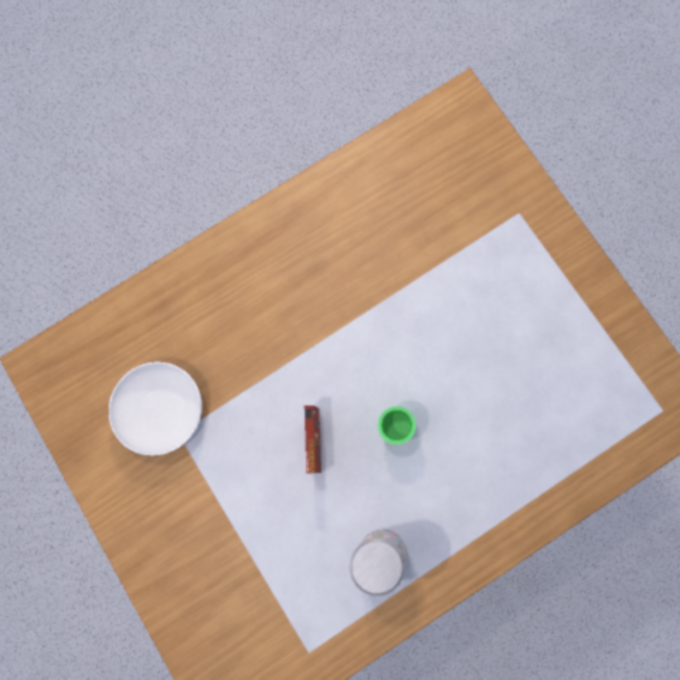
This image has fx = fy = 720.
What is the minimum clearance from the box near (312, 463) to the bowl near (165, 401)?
Approx. 14.4 cm

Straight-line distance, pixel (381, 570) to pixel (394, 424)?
Approx. 21.2 cm

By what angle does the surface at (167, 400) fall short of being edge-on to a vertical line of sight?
Approx. 90°

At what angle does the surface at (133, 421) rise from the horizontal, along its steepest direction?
Approx. 26°

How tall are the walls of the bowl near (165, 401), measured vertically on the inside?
Approx. 3.0 cm

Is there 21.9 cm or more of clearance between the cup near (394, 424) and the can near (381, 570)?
No

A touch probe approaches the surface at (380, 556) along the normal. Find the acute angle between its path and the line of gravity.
Approx. 0°

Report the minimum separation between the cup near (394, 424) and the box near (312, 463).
Approx. 8.3 cm

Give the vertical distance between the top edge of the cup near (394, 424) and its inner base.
Approx. 3.4 cm

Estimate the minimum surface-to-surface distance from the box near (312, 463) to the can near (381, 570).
Approx. 10.4 cm

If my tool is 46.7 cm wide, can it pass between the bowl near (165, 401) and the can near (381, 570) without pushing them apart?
No

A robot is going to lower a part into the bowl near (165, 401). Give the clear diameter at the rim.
Approx. 12.3 cm

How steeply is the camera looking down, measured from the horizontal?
Approx. 78°

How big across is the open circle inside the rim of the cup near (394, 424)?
Approx. 4.1 cm

